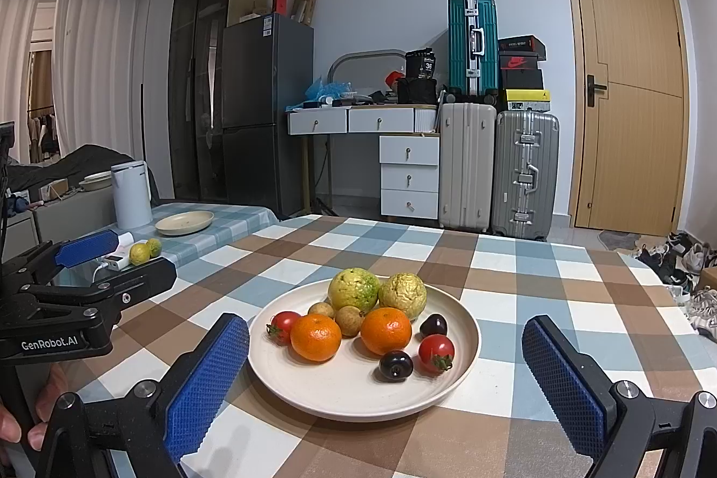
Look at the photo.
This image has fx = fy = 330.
Edge to edge, how wide is the red tomato located at <438, 349>? Roughly is fine. 3 centimetres
What depth does the camera see the orange located at <315, 334> at? Roughly is fine. 25 centimetres
